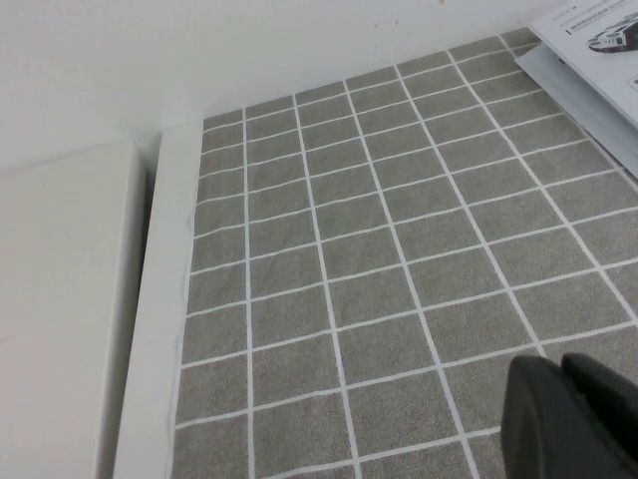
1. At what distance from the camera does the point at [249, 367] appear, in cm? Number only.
33.7
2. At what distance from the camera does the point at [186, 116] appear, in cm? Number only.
57.8
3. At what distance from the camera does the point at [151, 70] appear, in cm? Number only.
54.1
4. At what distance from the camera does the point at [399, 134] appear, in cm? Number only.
48.1
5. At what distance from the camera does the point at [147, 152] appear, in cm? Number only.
58.5
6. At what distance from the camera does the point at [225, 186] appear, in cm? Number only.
48.3
